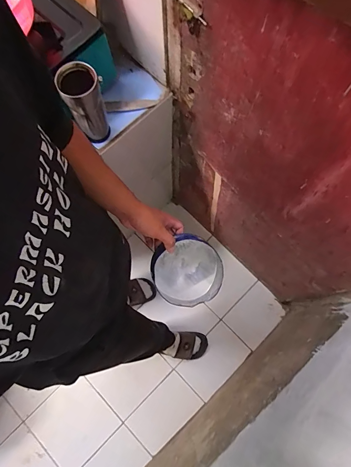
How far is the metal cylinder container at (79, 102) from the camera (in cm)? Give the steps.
Edges: (67, 63), (106, 140)
Actual size ≈ 19.6 cm
Size in pixels = √((106 - 67)² + (140 - 63)²) = 86 px
Focal length ≈ 320 px
Distance = focal length · actual size / size in pixels = 320 · 19.6 / 86 = 72.9 cm
